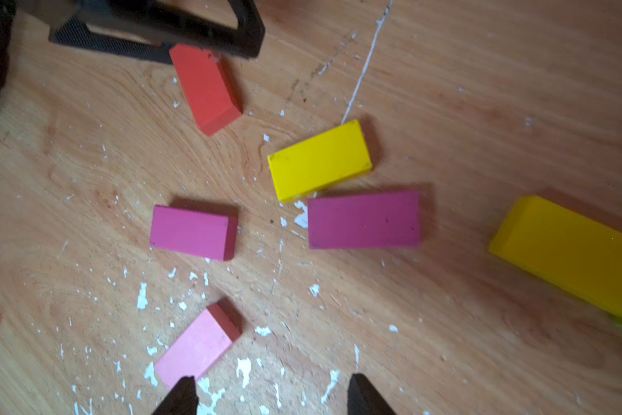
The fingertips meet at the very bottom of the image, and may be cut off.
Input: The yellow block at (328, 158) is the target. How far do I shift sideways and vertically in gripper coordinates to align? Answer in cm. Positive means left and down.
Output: (-3.1, -5.4)
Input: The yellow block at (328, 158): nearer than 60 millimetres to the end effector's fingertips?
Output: no
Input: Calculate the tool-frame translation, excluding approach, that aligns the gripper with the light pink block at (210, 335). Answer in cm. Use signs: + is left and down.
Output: (+4.5, +5.0)
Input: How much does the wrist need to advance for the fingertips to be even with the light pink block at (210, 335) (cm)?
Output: 7.5
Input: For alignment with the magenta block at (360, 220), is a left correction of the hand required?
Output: no
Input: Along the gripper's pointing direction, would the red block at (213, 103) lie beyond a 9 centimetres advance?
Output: yes
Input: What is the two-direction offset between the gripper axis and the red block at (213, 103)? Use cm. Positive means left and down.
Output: (+4.4, -8.1)
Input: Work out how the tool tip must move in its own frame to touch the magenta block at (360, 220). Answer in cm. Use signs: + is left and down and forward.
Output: (-4.9, -2.6, +8.2)
